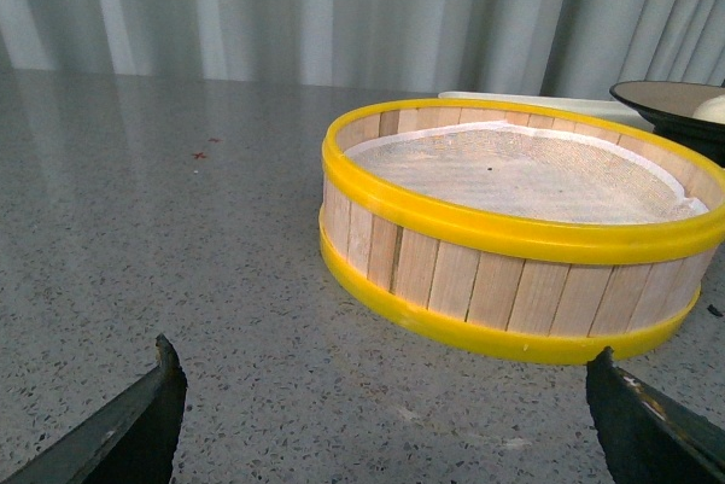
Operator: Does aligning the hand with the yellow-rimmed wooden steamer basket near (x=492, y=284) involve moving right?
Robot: yes
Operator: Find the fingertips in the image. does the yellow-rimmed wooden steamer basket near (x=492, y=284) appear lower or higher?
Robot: higher
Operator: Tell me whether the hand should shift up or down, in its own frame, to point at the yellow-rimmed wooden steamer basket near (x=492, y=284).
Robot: down
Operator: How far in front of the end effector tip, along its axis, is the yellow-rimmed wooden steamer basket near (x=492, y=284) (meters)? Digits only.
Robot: 0.094
